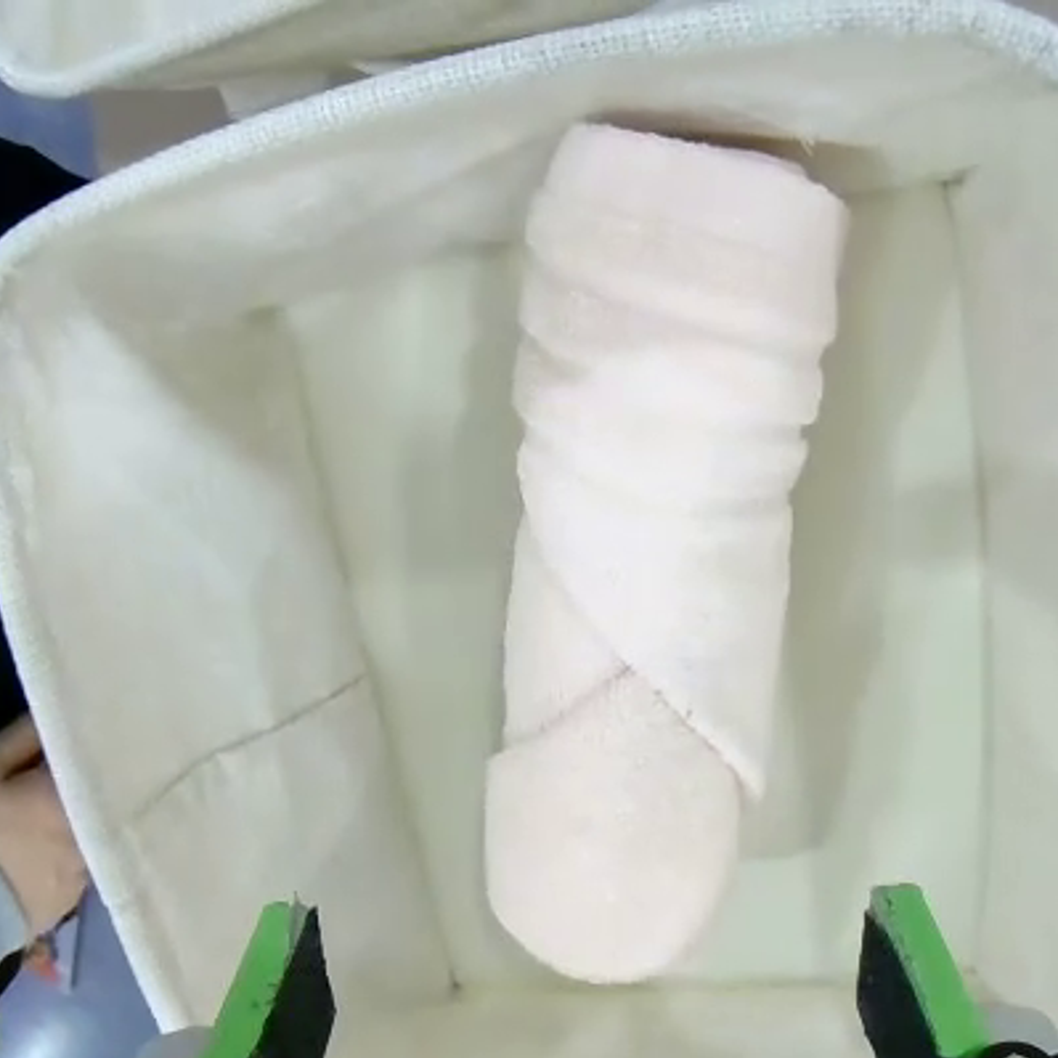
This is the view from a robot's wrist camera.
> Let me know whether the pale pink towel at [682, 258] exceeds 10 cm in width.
no
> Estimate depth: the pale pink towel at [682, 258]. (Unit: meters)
0.185
